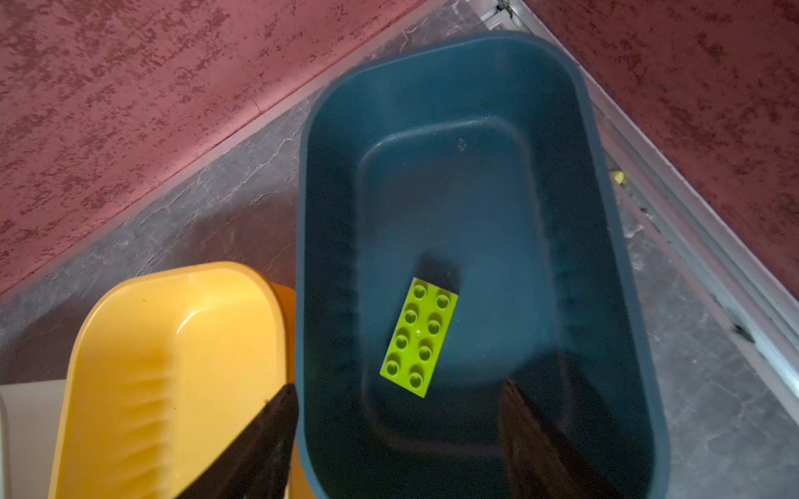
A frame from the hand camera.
Would tapping the teal tub @ x=606, y=216 from the left move it closer to the middle of the image?
No.

To bring the teal tub @ x=606, y=216 to the middle of the view, should the image content be dragged left or right?
Left.

